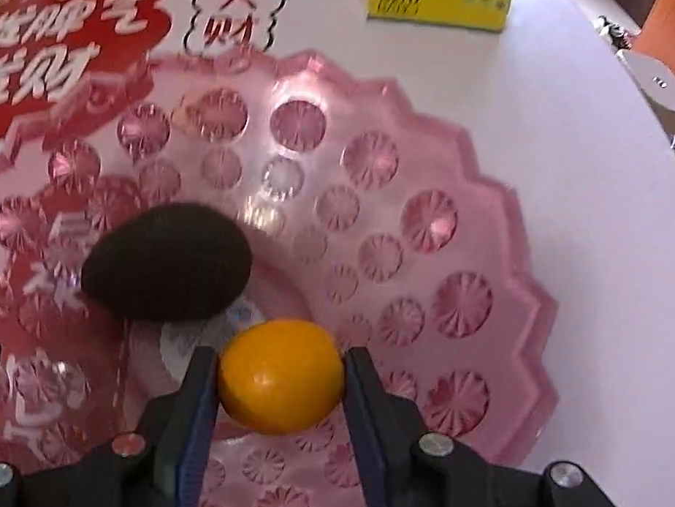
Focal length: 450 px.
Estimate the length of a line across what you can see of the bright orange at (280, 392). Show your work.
Actual size ≈ 2.9 cm
Opposite edges: (280, 320), (280, 433)
Apparent size = 433 - 320 = 113 px
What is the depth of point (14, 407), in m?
0.195
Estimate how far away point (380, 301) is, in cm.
20.5
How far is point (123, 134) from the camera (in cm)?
22.6
